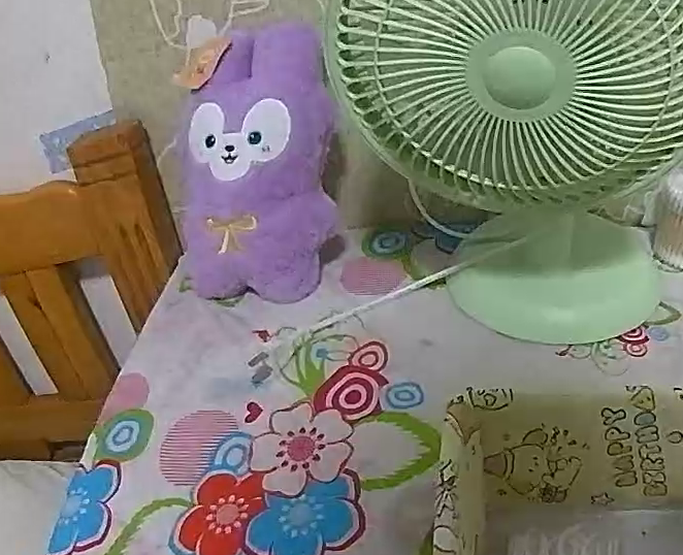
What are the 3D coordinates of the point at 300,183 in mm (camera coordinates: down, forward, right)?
(-74, 497, -34)

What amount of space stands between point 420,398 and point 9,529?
1.197 feet

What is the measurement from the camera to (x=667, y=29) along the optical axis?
25.8 cm

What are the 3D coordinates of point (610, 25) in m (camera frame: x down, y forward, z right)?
(-0.125, 0.265, 0.114)

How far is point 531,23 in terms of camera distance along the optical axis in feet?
0.913

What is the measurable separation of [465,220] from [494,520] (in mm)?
325

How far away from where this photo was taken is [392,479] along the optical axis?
36.3 centimetres

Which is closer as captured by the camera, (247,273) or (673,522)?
(673,522)

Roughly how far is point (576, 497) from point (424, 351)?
0.583ft

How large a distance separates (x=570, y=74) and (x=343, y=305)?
279mm

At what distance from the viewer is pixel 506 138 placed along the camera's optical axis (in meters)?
0.321

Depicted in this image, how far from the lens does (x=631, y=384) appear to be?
39.0 cm

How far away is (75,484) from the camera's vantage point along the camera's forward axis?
0.410 metres

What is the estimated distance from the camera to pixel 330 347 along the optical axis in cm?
47.4

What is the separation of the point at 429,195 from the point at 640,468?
352 millimetres

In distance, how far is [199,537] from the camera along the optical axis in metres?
0.354

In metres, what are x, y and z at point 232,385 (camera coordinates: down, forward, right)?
(0.075, 0.460, -0.081)

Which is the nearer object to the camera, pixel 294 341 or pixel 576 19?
pixel 576 19

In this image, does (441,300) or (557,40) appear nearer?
(557,40)

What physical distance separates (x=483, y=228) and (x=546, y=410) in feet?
0.928

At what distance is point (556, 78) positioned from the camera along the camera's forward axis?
28.8 cm

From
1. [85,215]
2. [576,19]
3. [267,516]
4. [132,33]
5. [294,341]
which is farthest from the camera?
[85,215]

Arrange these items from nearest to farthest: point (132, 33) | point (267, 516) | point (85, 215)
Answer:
point (267, 516)
point (132, 33)
point (85, 215)
